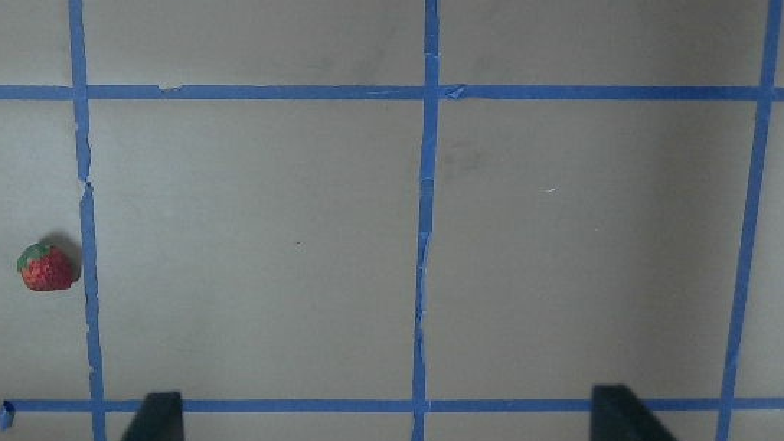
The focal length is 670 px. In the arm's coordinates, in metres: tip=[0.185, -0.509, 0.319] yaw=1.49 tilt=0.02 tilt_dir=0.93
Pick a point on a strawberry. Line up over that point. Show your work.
Strawberry: at (46, 270)
Where the gripper would land: (346, 194)
Gap right in the image ≈ -0.207 m
Gap up in the image ≈ -0.043 m
Image right, in the arm's axes = (cos(yaw), sin(yaw)) = (cos(1.49), sin(1.49)) = (0.081, 0.997)
Image up, in the arm's axes = (-sin(yaw), cos(yaw)) = (-0.997, 0.081)
Move = gap right × image right + gap up × image up = -0.207 × (0.081, 0.997) + (-0.043) × (-0.997, 0.081) = (0.026, -0.210) m
New position = tip + move = (0.185, -0.509) + (0.026, -0.210) = (0.211, -0.719) m
Distance to move = √(0.026² + (-0.210)²) = 0.212 m
Lined up before moving (within 0.02 m)? 0.212 ≥ 0.02, so no
